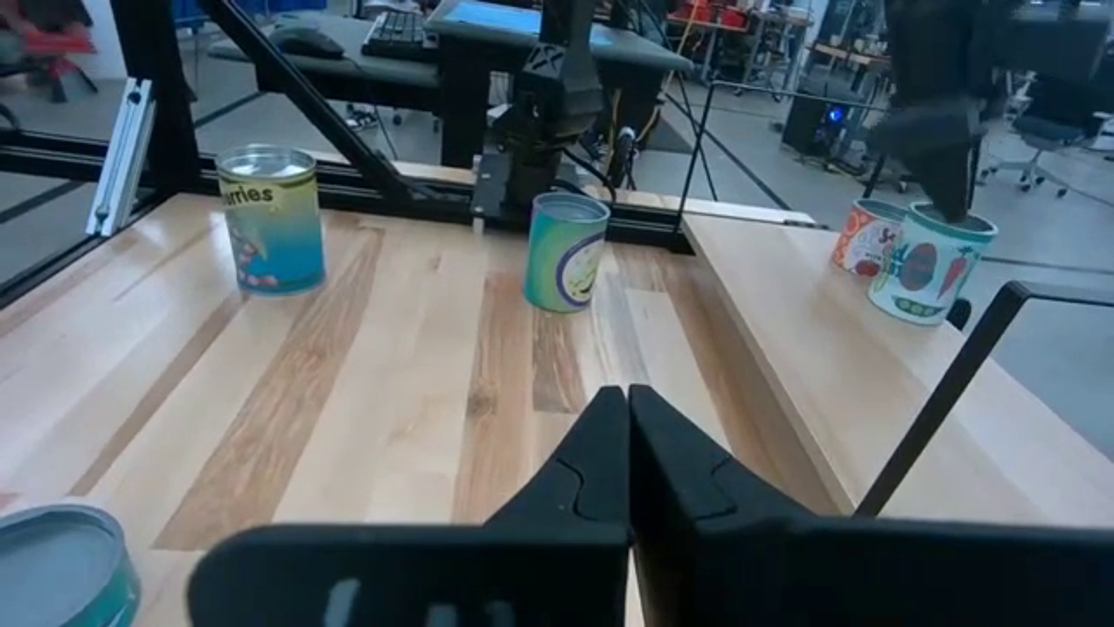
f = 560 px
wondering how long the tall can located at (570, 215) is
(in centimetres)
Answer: about 10.3 cm
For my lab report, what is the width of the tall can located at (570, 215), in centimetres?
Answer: about 6.0 cm
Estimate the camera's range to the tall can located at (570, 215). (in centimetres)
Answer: about 47.5 cm
